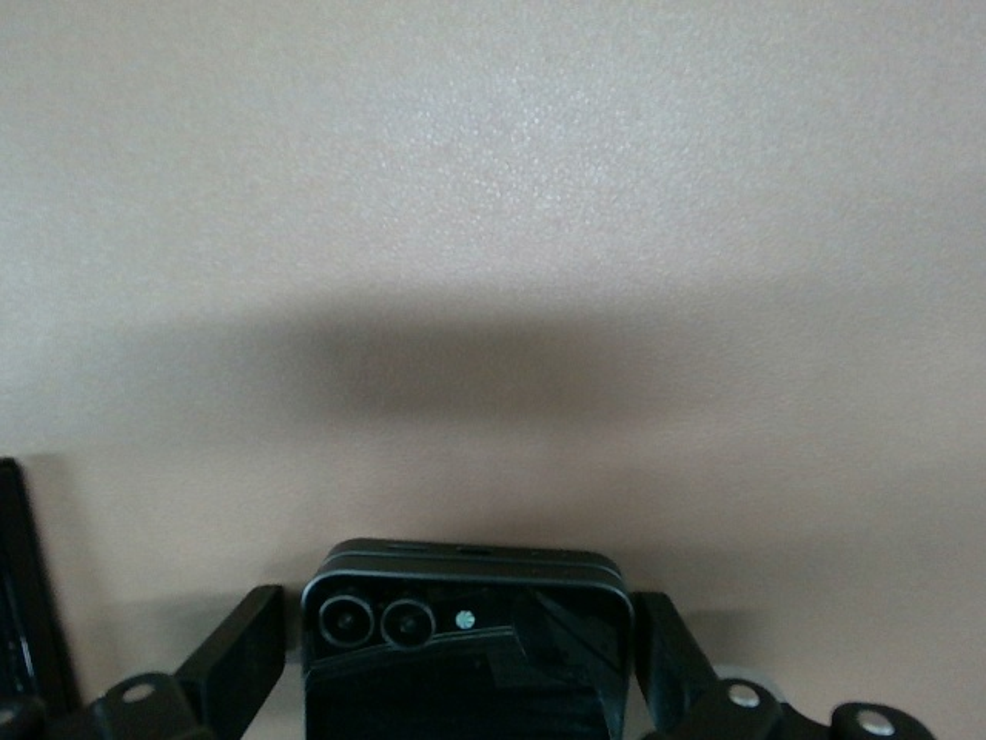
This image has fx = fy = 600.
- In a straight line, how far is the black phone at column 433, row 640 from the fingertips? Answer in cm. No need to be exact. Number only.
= 4
